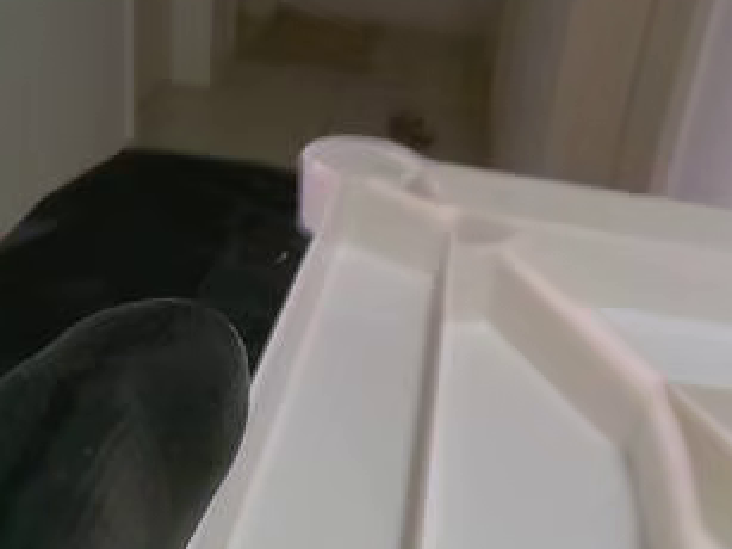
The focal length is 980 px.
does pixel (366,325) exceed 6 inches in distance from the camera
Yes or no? Yes.
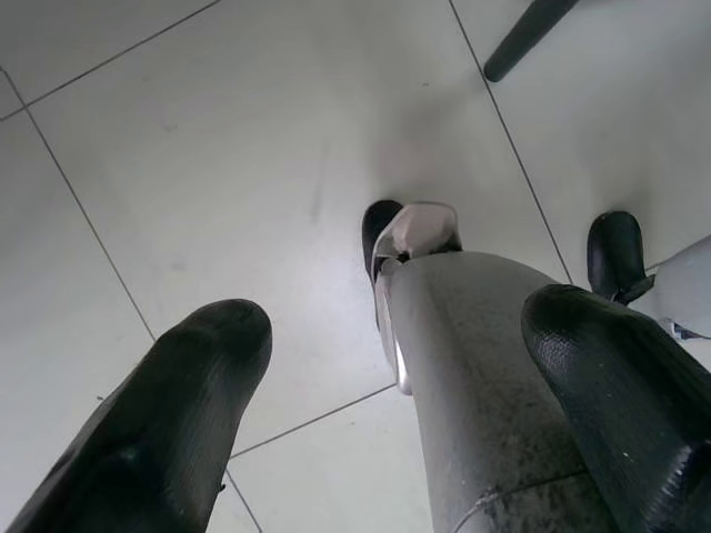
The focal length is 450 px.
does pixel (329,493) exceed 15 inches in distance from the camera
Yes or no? Yes.
